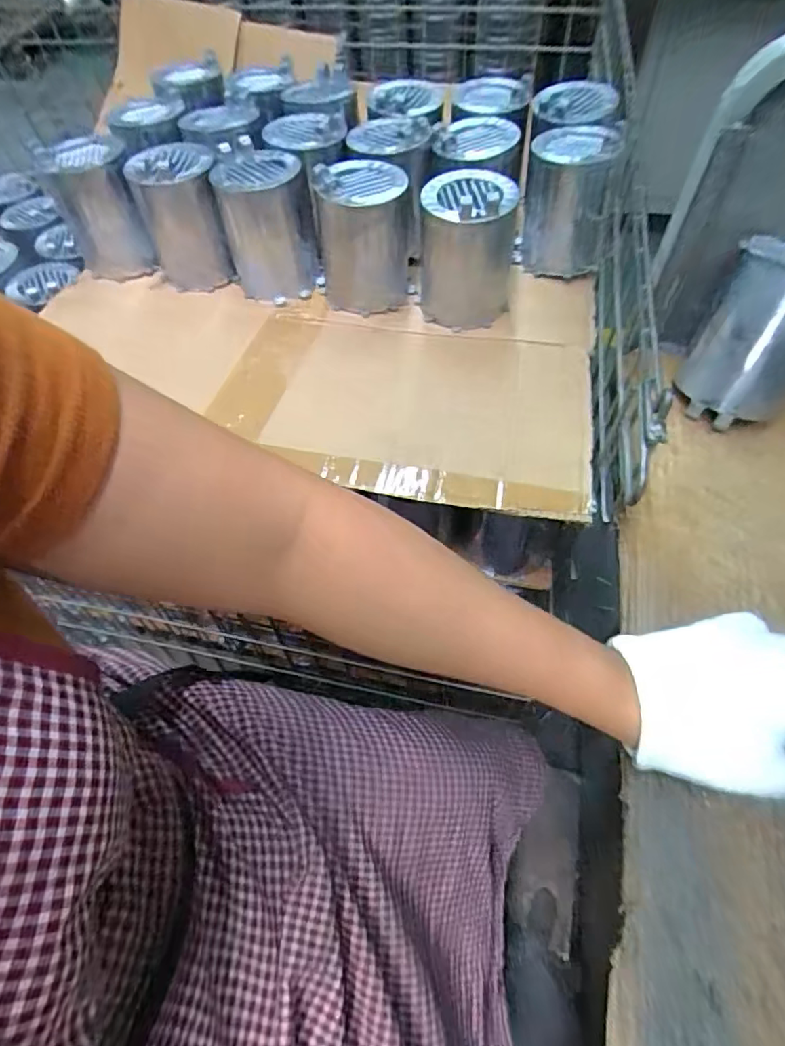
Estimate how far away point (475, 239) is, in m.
0.49
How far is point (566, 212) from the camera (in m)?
0.52
